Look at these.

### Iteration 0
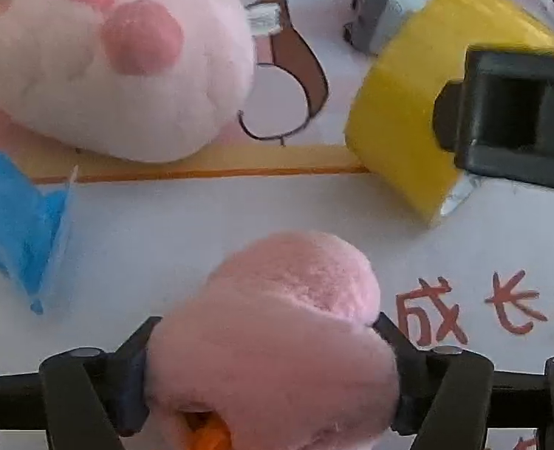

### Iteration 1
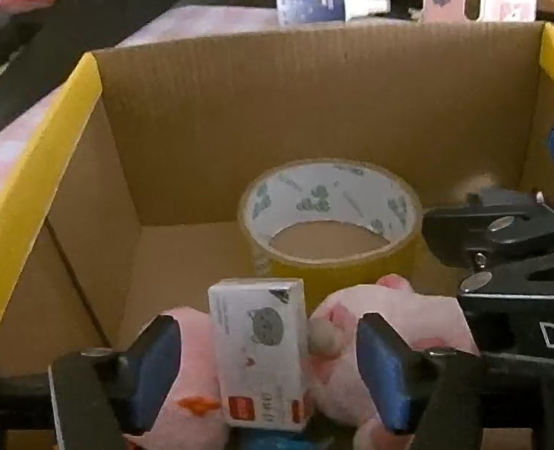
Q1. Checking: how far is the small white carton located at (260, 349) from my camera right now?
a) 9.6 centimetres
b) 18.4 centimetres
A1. b

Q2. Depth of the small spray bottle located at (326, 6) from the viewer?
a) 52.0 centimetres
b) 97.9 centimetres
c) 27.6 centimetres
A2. a

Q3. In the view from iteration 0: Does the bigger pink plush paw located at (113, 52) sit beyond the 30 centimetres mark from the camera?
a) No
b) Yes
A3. a

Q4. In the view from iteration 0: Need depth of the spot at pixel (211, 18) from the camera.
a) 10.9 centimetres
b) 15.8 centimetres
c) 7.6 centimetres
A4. b

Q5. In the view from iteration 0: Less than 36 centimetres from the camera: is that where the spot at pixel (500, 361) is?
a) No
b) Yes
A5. b

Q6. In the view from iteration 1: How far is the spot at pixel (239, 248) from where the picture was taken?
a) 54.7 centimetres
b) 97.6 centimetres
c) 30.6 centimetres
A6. c

